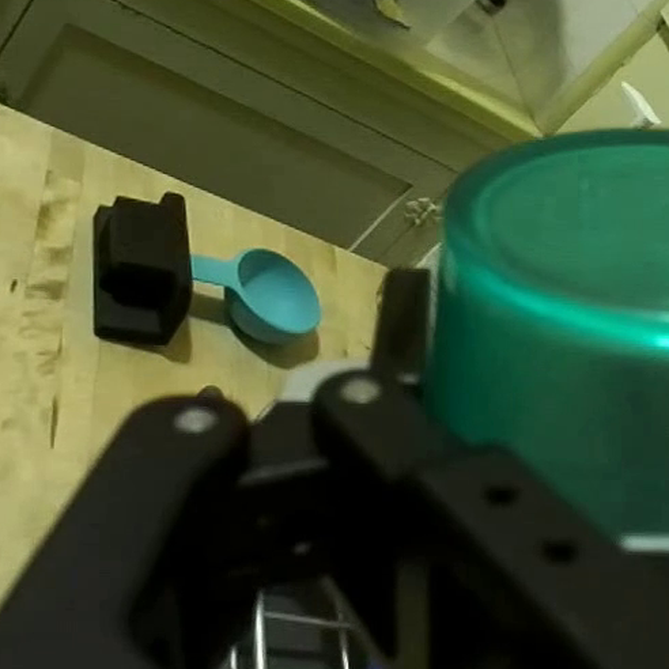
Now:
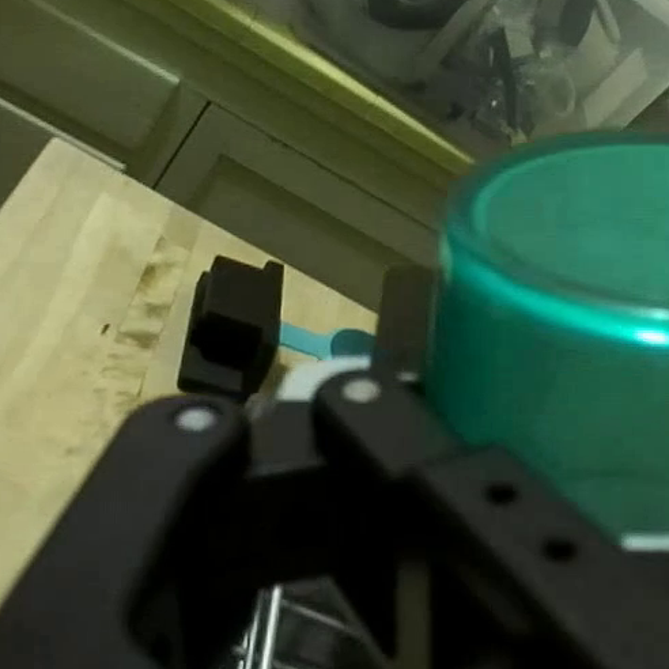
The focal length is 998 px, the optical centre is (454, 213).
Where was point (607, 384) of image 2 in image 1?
moved
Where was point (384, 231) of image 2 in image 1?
[247, 95]
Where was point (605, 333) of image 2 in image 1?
moved
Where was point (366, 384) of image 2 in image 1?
on the gripper
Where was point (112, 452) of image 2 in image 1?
on the gripper
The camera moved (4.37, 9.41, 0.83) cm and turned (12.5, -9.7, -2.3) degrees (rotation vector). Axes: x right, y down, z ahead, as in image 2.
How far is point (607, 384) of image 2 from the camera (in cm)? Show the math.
Match in image 1: it moved, so can't triangulate
Depth ≈ 12.0 cm
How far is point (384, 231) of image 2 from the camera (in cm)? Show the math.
Match in image 1: (247, 95)
Lens distortion: small
Without the rotation = (247, 95) rotated by (-12.5, 9.7, 2.3) degrees = (420, 310)
Disparity in y = 310 - 231 = 79 px
Pixels from centre = 310 - 213 = 97 px
Depth = (focal length · move down - pixels from centre · move ahead) / disparity = (998 · 9.41 - 97 · 0.83) / 79 = (9391.18 - 80.51) / 79 = 9310.67 / 79 = 117.9 cm
